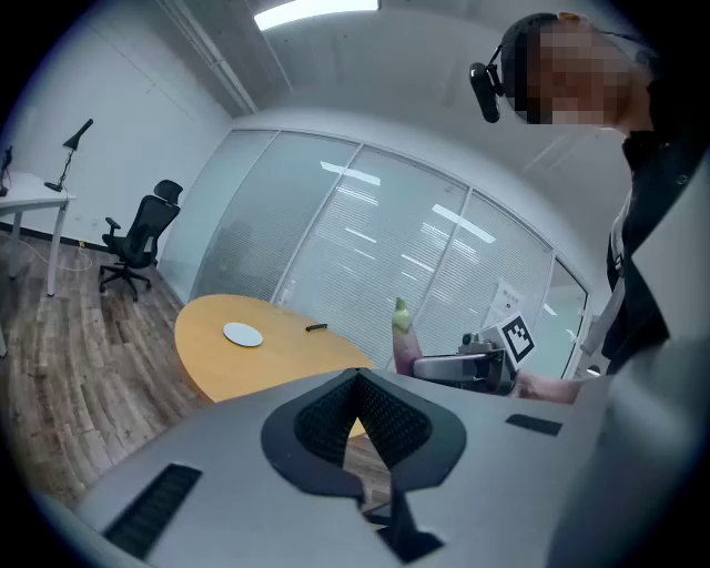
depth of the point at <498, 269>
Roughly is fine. about 1099 millimetres
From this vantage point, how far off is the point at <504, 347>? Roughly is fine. about 163 millimetres
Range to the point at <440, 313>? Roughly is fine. about 1152 millimetres
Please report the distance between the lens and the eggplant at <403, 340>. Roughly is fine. about 200 millimetres
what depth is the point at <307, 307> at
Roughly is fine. about 1305 millimetres
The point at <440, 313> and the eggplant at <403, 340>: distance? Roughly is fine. about 1120 millimetres
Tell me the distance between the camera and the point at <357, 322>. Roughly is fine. about 1242 millimetres
